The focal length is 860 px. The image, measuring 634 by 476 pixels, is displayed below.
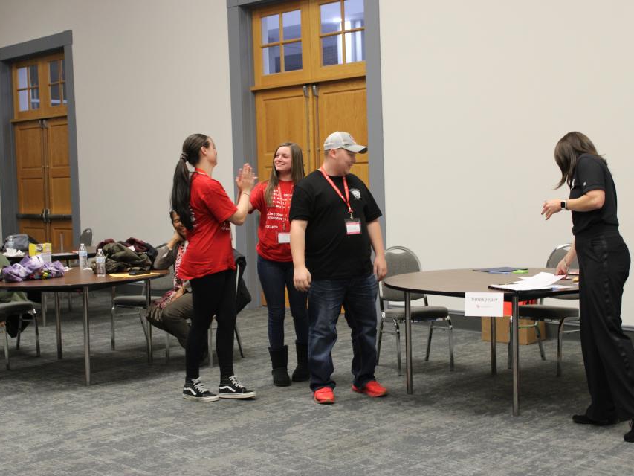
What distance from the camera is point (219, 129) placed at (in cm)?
860

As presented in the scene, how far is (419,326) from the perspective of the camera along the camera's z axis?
703 cm

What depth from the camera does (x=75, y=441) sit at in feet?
13.3

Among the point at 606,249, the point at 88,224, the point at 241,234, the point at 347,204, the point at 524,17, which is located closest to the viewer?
the point at 606,249

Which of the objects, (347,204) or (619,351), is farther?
(347,204)

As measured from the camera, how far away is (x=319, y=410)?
447 cm

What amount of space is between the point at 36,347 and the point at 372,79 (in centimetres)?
350

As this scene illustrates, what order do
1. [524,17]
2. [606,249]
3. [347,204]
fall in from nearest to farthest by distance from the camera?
[606,249] < [347,204] < [524,17]

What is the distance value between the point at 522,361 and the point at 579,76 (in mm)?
2073

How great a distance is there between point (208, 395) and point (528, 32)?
3.55 metres

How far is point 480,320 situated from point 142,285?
14.5ft

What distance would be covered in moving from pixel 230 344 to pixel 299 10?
4.21 meters

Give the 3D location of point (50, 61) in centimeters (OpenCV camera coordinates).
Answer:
(-336, -223, 1090)

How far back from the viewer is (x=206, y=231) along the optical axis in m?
4.61

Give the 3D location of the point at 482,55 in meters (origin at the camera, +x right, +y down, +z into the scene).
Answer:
(1.27, -1.40, 6.56)

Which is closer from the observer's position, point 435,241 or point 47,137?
point 435,241

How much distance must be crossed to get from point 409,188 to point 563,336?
172 centimetres

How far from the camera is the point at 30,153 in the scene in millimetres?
11362

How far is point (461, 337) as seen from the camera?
259 inches

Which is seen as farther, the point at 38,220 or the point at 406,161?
the point at 38,220

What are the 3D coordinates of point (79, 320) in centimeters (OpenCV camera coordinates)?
(-227, 78, 824)

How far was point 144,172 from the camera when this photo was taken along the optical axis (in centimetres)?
959

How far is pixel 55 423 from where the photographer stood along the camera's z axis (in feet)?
14.5
